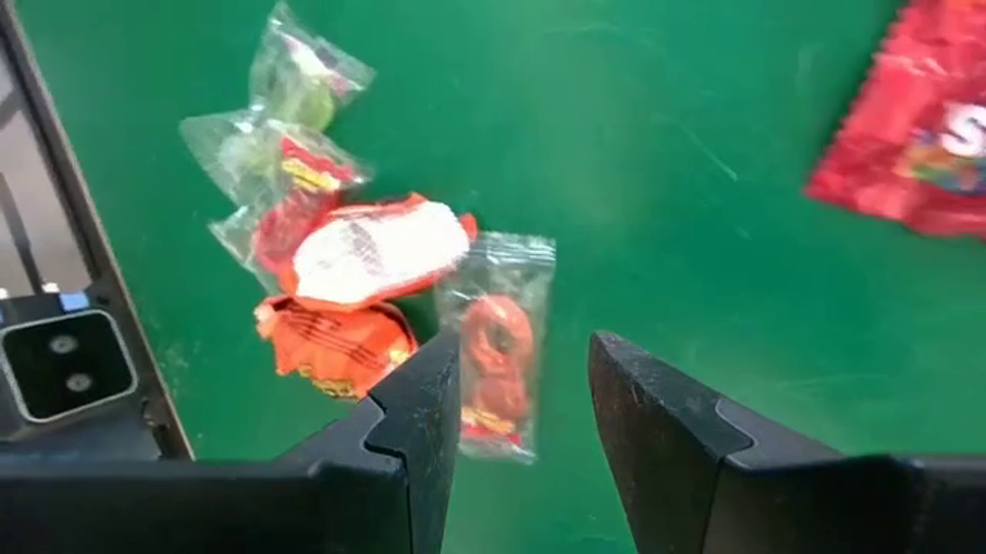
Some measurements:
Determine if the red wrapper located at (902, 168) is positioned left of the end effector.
No
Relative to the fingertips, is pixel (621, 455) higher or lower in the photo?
Lower
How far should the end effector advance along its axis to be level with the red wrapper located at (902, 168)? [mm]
About 27 mm
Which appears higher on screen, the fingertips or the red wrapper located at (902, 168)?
The red wrapper located at (902, 168)
